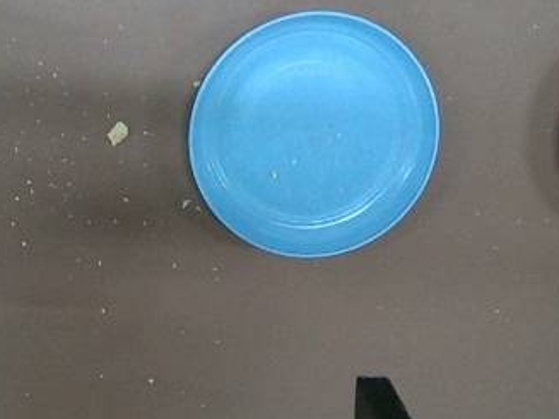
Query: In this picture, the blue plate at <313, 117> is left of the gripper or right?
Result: Right
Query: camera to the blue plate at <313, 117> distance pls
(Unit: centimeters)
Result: 53.7 centimetres
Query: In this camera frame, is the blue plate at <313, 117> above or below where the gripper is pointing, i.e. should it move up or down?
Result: Up
